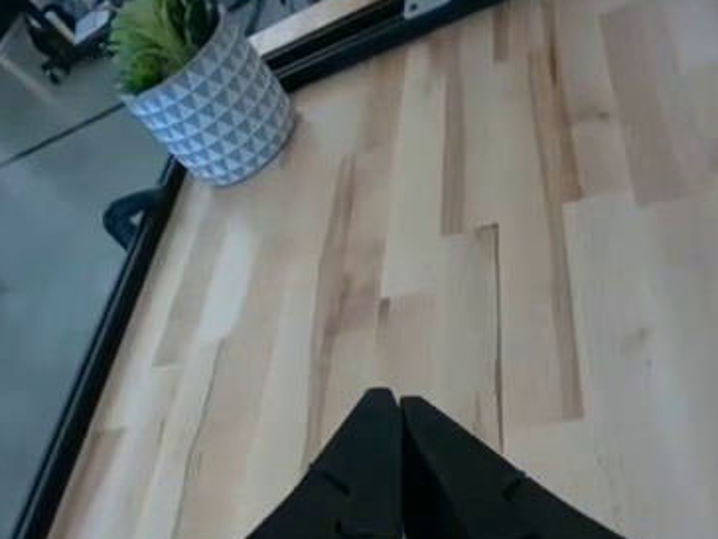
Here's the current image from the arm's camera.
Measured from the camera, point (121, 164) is 310.0 cm away.
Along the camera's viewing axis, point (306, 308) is 48.8 cm out.
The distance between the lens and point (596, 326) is 35.8 cm.
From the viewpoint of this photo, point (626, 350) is 34.1 cm away.
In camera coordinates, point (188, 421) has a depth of 47.7 cm.
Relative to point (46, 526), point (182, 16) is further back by 11.5 cm.
